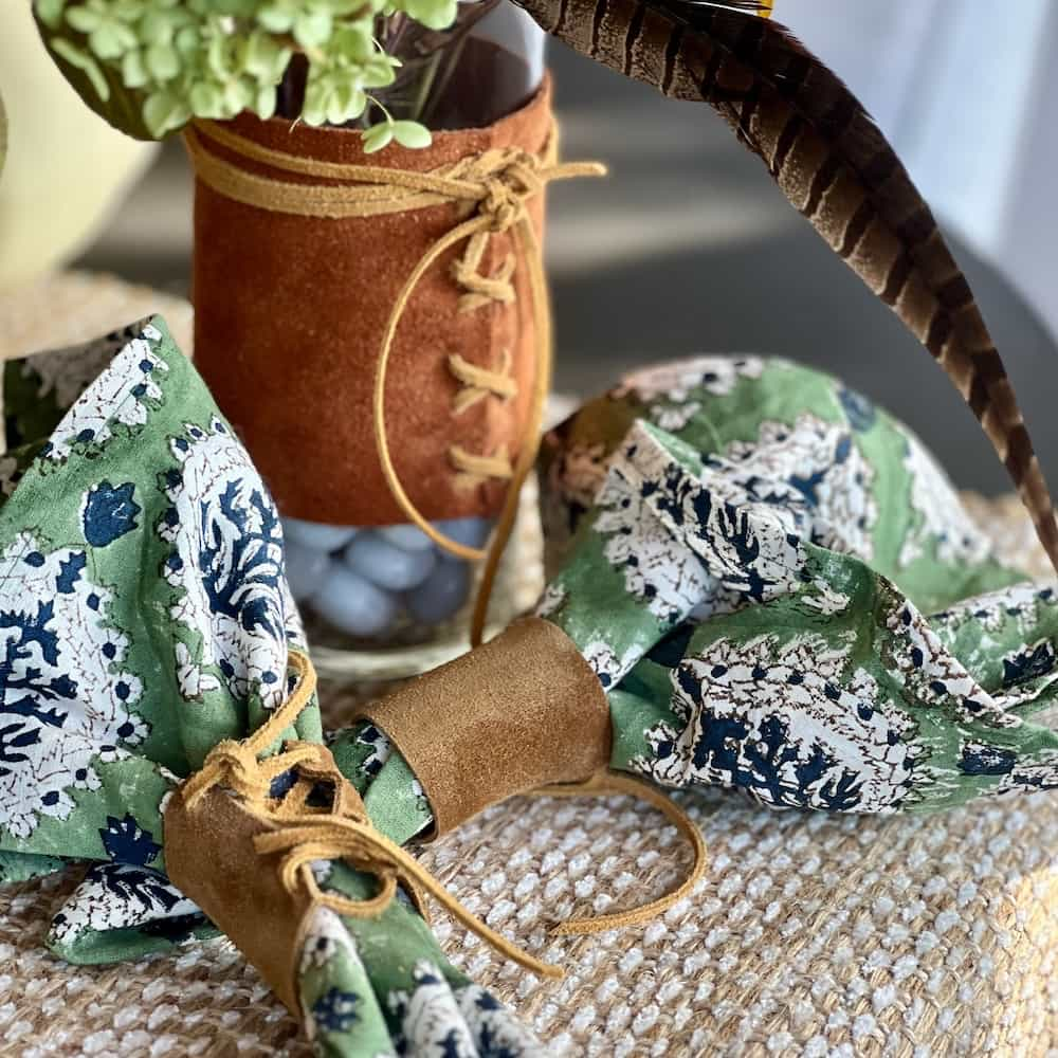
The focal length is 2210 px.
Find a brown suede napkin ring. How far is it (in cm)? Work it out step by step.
Location: (498, 723)
Edges: (403, 754), (602, 689)
Size in the image = √((602 − 403)² + (754 − 689)²) = 209 px
Real size ≈ 4.0 cm
Depth = focal length × real size ÷ size in the image = 2210 × 4.0 ÷ 209 = 42.3 cm
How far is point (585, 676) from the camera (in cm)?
42.8
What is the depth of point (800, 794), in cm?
42.7
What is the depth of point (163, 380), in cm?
41.2
